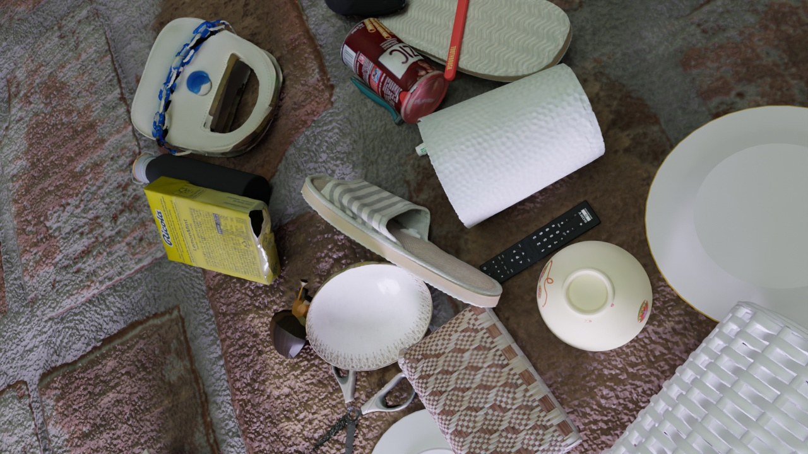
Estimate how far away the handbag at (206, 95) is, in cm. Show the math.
Edges: (137, 87), (281, 86)
True span across the line of sight ≈ 20.3 cm
Apparent span = √((281 - 137)² + (87 - 86)²) = 144 px
Focal length ≈ 580 px
Depth = focal length × true span / apparent span = 580 × 20.3 / 144 = 81.8 cm
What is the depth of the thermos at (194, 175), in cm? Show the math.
Edges: (133, 164), (271, 188)
True span across the line of sight ≈ 19.7 cm
Apparent span = √((271 - 133)² + (188 - 164)²) = 140 px
Depth = focal length × true span / apparent span = 580 × 19.7 / 140 = 81.6 cm
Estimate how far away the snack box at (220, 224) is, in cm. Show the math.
Edges: (145, 187), (279, 274)
True span across the line of sight ≈ 21.0 cm
Apparent span = √((279 - 145)² + (274 - 187)²) = 160 px
Depth = focal length × true span / apparent span = 580 × 21.0 / 160 = 76.1 cm
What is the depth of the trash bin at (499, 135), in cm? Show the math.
Edges: (437, 176), (588, 97)
True span across the line of sight ≈ 18.2 cm
Apparent span = √((588 - 437)² + (176 - 97)²) = 170 px
Depth = focal length × true span / apparent span = 580 × 18.2 / 170 = 62.1 cm
